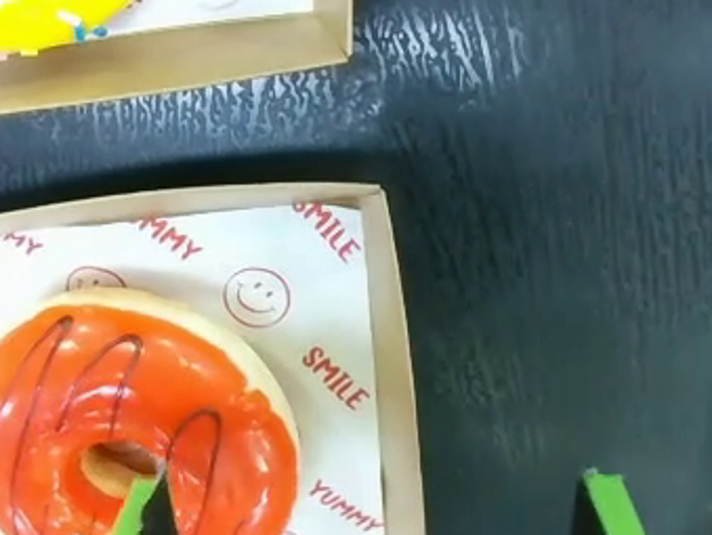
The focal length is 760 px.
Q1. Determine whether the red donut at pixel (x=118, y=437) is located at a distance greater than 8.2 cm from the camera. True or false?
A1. true

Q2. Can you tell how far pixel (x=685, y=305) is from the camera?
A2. 21 cm

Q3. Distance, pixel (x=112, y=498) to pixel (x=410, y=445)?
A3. 7 cm

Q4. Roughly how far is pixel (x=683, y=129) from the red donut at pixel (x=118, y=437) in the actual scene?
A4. 16 cm

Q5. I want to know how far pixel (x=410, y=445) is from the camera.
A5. 19 cm

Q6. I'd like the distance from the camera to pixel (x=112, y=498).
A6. 16 cm

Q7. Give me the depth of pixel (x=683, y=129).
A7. 19 cm

